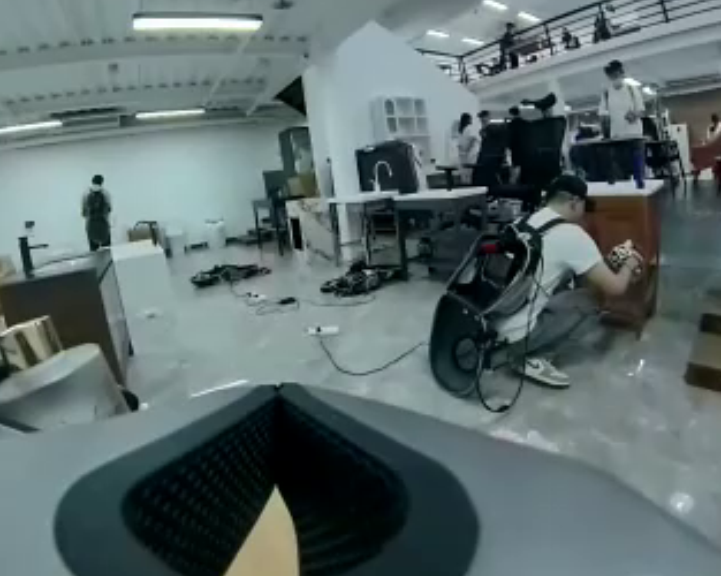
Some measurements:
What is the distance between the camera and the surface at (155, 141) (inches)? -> About 158.7 inches.
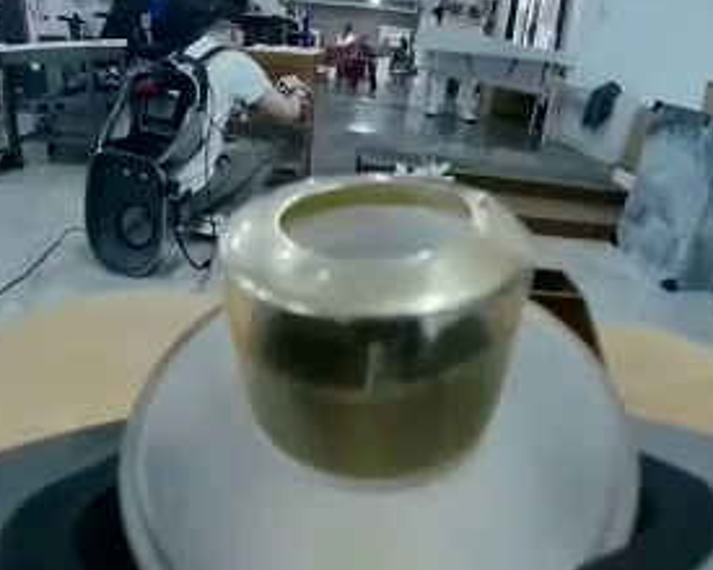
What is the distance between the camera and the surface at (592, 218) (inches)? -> About 74.0 inches.
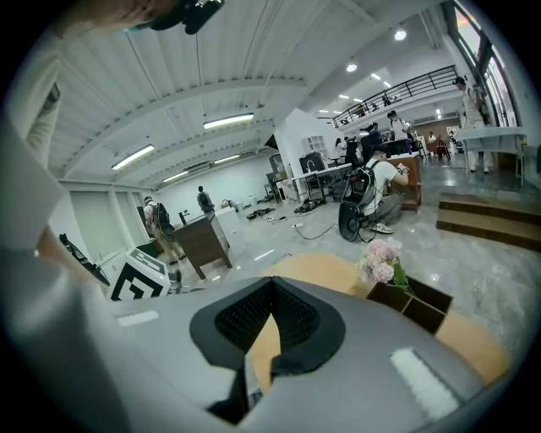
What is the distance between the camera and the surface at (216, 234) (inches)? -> About 59.4 inches.
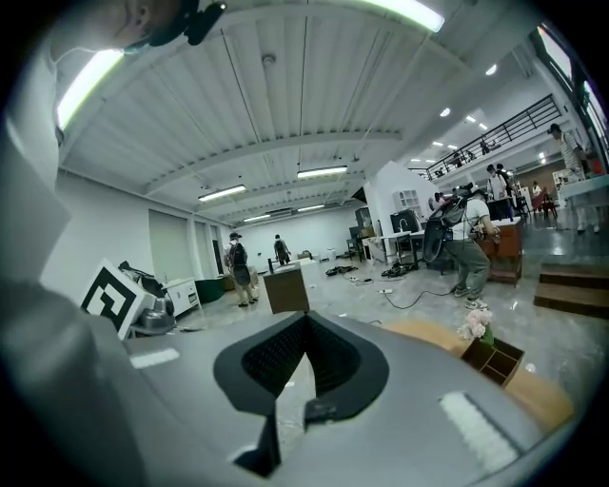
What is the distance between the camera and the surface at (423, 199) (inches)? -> About 170.4 inches.
